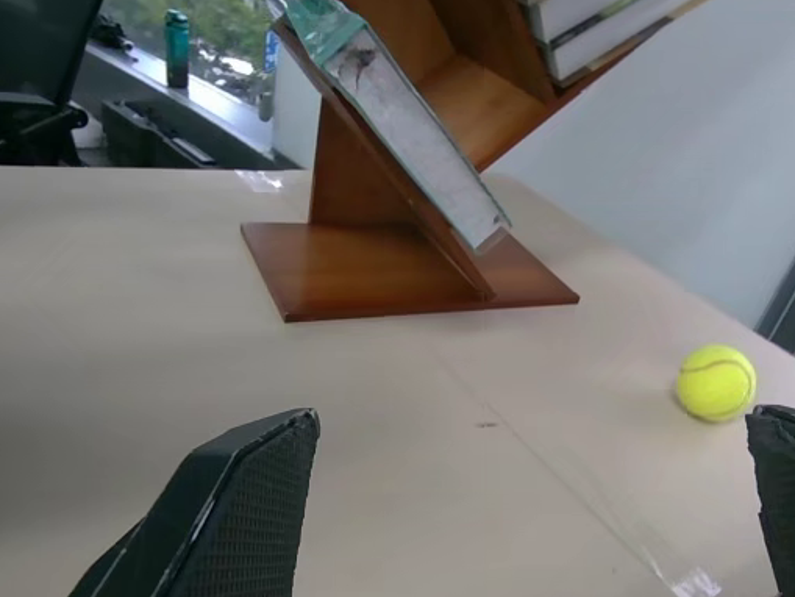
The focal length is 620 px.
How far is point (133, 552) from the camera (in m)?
0.063
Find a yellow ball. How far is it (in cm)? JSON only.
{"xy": [714, 386], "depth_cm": 46.9}
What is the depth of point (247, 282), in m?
0.499
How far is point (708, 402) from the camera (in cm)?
47.4
